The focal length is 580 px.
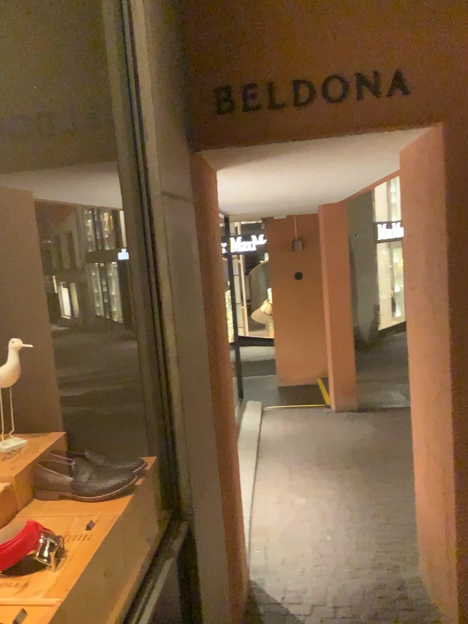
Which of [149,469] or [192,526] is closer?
[149,469]

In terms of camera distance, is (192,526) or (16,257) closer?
(16,257)

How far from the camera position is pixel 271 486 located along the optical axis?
4499 mm

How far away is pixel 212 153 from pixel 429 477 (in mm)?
1634

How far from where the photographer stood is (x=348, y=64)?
2.11 metres

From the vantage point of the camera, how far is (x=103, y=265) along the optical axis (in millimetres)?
1732

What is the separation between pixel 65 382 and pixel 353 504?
2857 mm

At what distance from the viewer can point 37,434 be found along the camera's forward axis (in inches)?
70.7

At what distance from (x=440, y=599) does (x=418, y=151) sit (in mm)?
1853

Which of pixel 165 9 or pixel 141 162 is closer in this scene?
pixel 141 162

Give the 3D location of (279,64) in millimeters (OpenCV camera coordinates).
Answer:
(167, -902, 2114)

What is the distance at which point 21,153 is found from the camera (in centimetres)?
171

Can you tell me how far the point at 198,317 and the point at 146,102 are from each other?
77cm

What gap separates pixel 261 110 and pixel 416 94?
561 millimetres

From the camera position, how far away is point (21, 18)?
1.66m

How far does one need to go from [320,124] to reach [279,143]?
0.17 m

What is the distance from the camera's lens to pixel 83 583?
1200 mm

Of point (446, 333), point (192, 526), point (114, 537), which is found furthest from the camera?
point (446, 333)

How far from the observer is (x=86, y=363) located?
1.78m

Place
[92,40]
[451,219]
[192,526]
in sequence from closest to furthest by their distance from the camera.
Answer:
[92,40], [192,526], [451,219]

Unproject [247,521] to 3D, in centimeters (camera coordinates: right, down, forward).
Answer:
(9, 138, 381)

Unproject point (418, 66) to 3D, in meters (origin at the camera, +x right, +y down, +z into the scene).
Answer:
(0.66, -0.88, 2.09)

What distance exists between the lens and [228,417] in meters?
2.69
